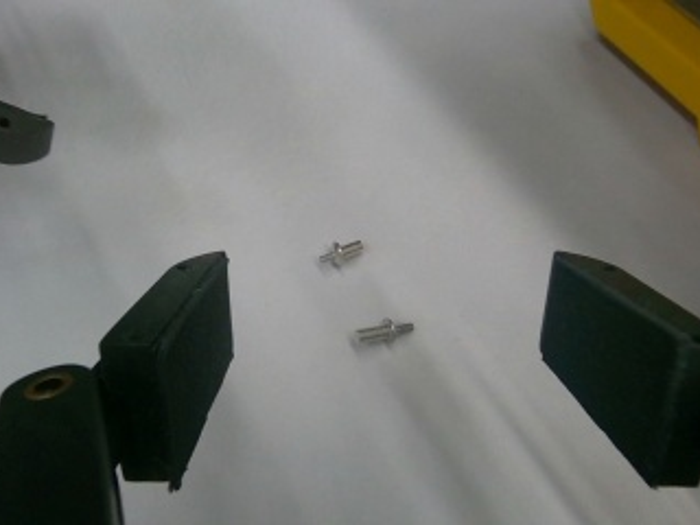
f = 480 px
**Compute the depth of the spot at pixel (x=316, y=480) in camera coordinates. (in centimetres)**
14.7 centimetres

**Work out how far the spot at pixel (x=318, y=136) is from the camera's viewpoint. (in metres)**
0.197 metres

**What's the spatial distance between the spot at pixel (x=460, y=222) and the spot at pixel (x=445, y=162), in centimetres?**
2.7 centimetres

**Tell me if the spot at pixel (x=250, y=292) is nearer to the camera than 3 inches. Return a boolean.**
false

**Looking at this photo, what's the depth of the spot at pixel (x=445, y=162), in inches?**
7.5 inches

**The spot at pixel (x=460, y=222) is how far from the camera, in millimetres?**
180 millimetres

